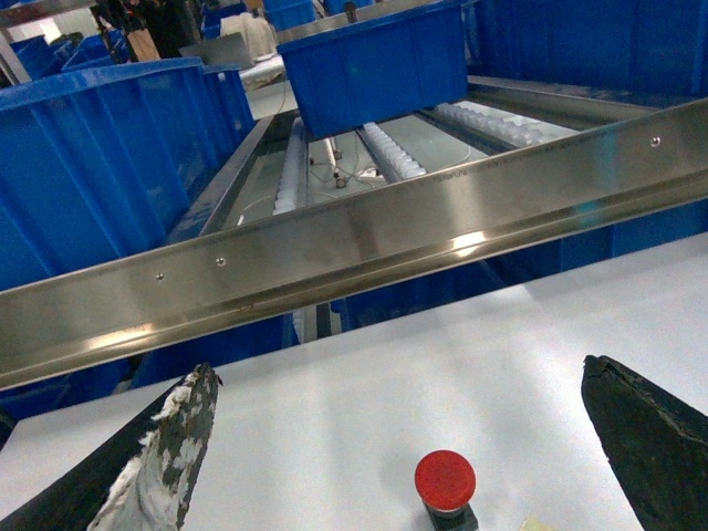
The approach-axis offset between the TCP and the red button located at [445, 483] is 97mm.
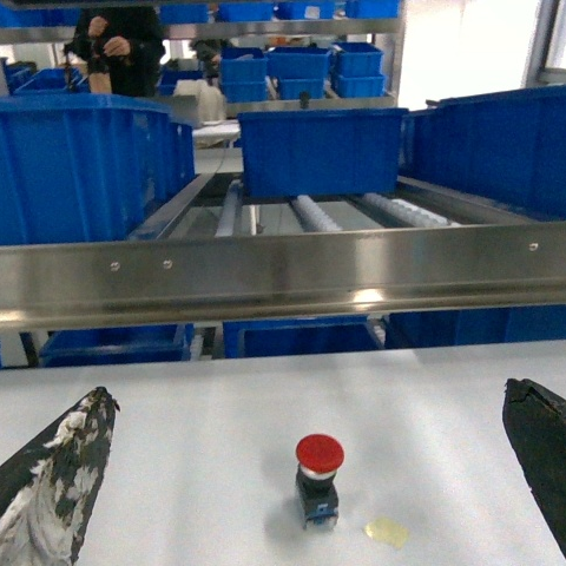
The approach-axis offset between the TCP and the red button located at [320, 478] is 166mm.
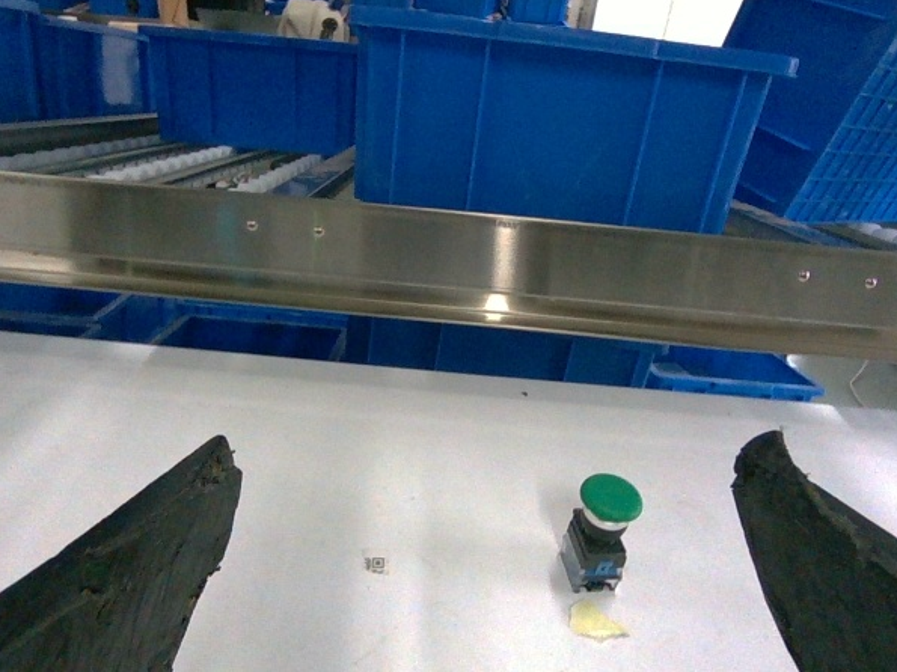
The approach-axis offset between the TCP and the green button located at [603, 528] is 182mm.
